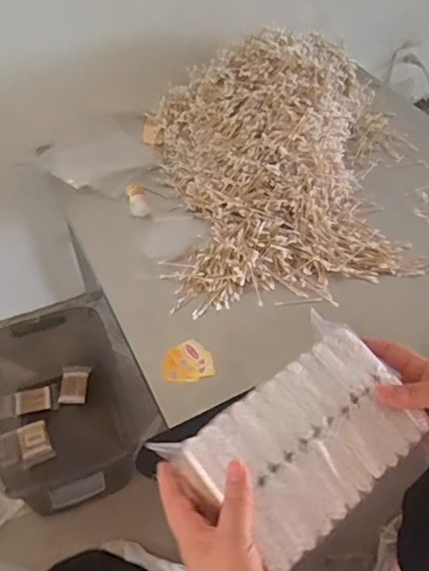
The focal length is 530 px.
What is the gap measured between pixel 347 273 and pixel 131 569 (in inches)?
19.82

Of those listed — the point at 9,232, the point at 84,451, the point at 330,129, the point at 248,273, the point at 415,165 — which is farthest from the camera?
the point at 9,232

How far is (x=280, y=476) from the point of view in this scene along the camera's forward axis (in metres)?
0.41

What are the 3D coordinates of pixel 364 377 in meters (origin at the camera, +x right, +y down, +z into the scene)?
(0.131, 0.080, 0.465)

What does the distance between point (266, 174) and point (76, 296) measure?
0.65 meters

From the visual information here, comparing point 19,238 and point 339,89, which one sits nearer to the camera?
point 339,89

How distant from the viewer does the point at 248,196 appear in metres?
0.86

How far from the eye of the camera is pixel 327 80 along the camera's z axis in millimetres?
896

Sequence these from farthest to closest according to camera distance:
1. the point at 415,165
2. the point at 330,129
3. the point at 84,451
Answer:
the point at 84,451
the point at 415,165
the point at 330,129

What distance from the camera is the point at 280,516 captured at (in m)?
0.39

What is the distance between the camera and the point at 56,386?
1162mm

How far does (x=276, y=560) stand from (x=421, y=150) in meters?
0.84

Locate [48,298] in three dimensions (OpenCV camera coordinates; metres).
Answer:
(-0.411, 0.031, 1.308)

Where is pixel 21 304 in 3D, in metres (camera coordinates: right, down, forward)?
(-0.478, 0.048, 1.306)

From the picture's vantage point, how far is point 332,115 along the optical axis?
2.945 feet

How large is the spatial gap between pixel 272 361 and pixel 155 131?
1.704ft

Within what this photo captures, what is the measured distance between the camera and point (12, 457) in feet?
3.48

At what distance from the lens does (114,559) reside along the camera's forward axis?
0.56 metres

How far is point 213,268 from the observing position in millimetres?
811

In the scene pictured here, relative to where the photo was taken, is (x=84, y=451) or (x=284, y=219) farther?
(x=84, y=451)

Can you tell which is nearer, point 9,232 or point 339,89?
point 339,89

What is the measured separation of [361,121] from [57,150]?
58.1cm

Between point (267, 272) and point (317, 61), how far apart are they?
15.14 inches
